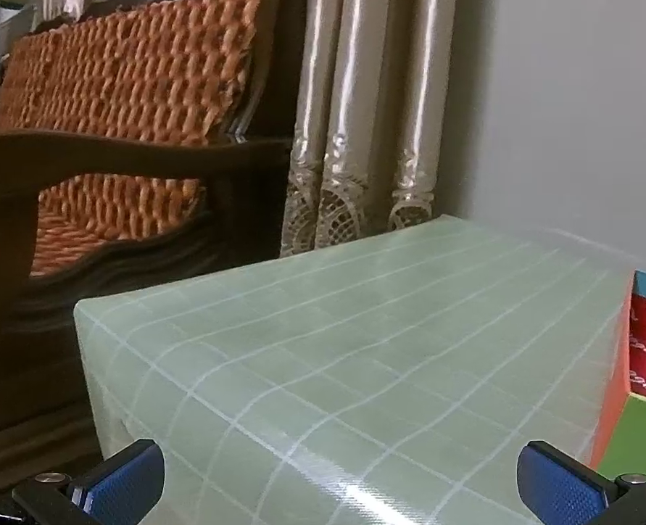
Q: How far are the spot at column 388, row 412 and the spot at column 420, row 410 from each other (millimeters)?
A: 18 mm.
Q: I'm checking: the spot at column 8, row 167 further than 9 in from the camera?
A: Yep.
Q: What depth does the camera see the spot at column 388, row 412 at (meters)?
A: 0.272 m.
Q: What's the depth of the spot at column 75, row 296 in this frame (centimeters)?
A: 66.8 cm.
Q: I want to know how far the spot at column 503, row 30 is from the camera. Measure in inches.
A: 27.9 in.
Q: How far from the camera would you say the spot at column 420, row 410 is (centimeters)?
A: 27.5 cm.
